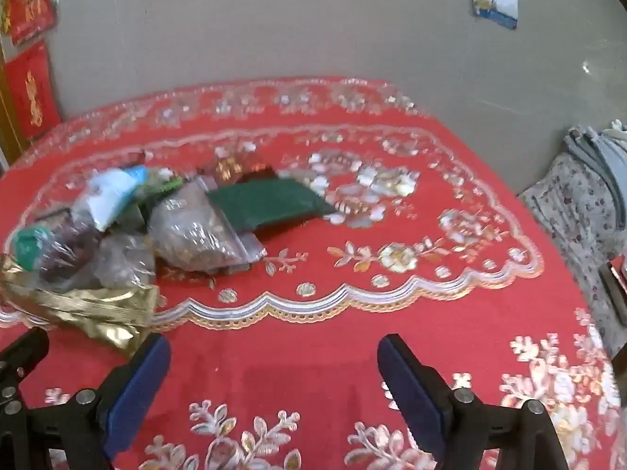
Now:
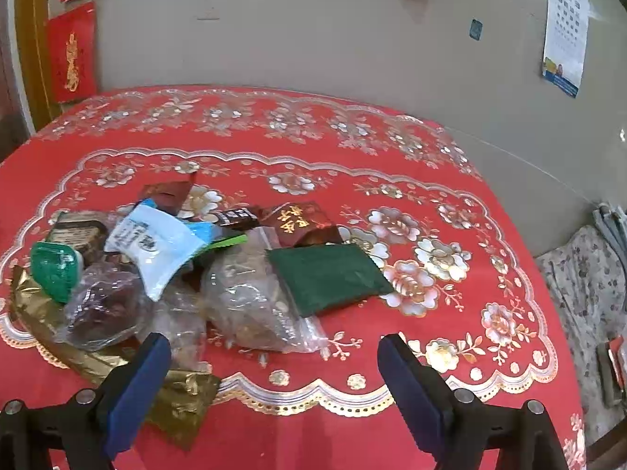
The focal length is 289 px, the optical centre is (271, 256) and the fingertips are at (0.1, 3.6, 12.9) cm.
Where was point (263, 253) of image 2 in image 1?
[201, 193]
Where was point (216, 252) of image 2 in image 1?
[159, 198]
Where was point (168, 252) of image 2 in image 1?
[111, 193]
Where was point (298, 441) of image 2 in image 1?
[252, 353]
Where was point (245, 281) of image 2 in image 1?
[183, 212]
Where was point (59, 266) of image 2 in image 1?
[37, 246]
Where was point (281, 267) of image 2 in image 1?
[216, 199]
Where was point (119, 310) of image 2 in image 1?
[79, 252]
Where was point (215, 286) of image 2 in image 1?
[158, 221]
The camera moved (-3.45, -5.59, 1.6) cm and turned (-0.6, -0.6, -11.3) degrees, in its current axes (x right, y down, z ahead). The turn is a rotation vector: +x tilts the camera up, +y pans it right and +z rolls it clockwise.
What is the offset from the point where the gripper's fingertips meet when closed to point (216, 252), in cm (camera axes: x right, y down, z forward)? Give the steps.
In image 1: (159, 198)
Lens distortion: too large to triangulate
Depth ≈ 17.8 cm
Right of the camera = (x − centre x) × depth / focal length = (216 − 271) × 17.8 / 289 = -3.4 cm
Down from the camera = (y − centre y) × depth / focal length = (252 − 256) × 17.8 / 289 = -0.2 cm
From the fingertips = (right, down, depth) − fingertips = (-3.4, -0.2, 17.8) − (0.1, 3.6, 12.9) = (-3.5, -3.8, 4.9) cm
Would closing now pinch that exact spot? no
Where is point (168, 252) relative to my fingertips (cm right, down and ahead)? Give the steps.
In image 1: (111, 193)
Lens distortion: too large to triangulate
Depth ≈ 13.7 cm
Right of the camera ≈ -5.2 cm
Down from the camera ≈ -0.2 cm
From the fingertips = (right, down, depth) − fingertips = (-5.2, -0.2, 13.7) − (0.1, 3.6, 12.9) = (-5.3, -3.8, 0.8) cm
Would closing now pinch that exact spot? no
